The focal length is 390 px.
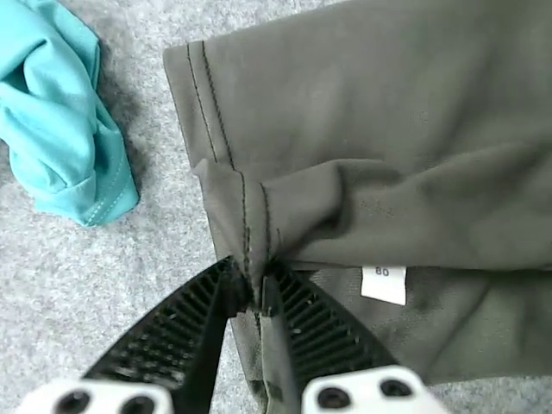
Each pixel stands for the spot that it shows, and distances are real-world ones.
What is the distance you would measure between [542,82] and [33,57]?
0.20 m

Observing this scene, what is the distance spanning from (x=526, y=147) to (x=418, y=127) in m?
0.04

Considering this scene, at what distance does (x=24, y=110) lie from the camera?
0.15 m

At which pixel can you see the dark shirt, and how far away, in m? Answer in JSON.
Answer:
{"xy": [389, 111], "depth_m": 0.161}

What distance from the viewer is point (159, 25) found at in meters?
0.18

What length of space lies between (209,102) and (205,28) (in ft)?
0.13

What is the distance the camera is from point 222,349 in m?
0.18

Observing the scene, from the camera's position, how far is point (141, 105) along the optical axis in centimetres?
18.7

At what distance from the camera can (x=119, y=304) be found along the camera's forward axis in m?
0.19

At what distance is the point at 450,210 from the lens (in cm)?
15.4

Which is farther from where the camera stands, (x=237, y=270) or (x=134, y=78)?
(x=134, y=78)

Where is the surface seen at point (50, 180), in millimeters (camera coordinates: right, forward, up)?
(-79, 145, 8)

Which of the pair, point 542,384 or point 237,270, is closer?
point 237,270

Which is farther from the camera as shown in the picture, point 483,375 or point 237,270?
point 483,375

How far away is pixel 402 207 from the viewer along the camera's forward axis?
154 millimetres

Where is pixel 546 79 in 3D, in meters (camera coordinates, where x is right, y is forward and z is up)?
(0.110, 0.153, 0.048)

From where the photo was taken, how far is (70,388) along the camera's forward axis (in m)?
0.07

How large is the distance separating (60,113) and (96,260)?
7.4 cm
